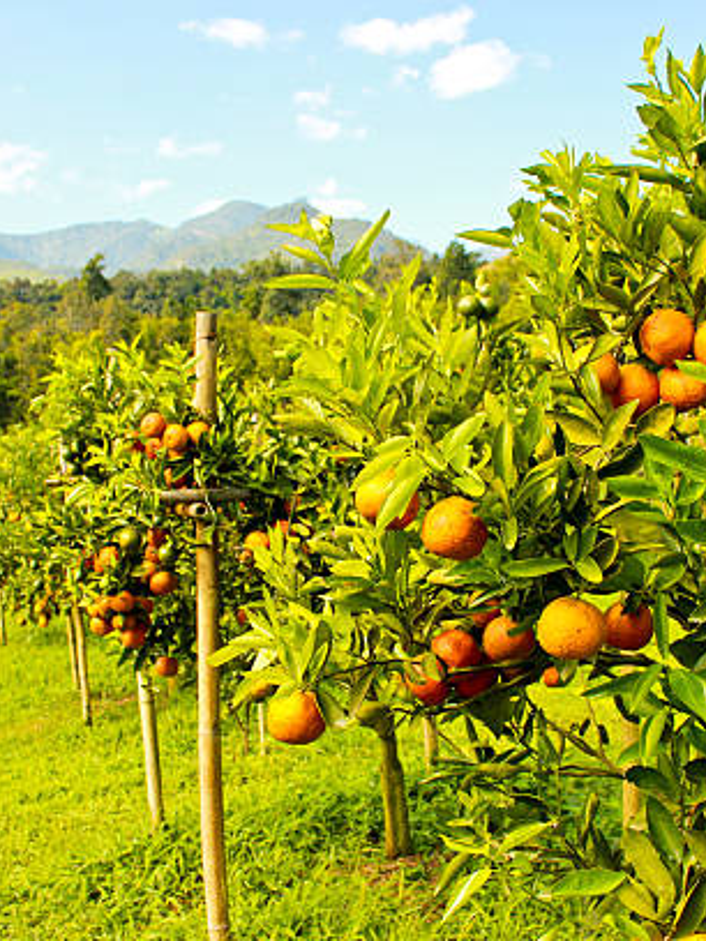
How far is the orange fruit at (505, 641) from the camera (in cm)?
120.9
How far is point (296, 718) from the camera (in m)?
1.303
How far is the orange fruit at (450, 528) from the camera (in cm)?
107.7
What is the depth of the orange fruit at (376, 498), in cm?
113.1
